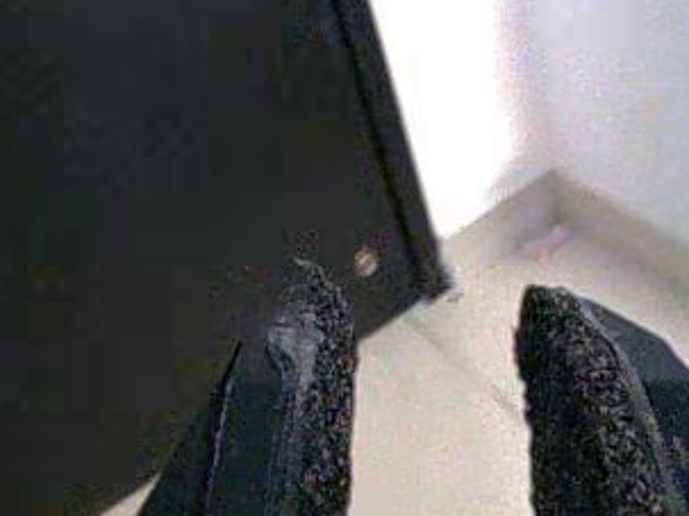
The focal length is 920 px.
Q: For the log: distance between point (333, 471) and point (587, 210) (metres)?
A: 1.134
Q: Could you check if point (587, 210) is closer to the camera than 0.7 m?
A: No.
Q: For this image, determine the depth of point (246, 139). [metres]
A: 0.960
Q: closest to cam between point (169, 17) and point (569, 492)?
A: point (569, 492)
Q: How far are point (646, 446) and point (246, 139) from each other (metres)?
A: 0.900
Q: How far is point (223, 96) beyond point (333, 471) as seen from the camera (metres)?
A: 0.835
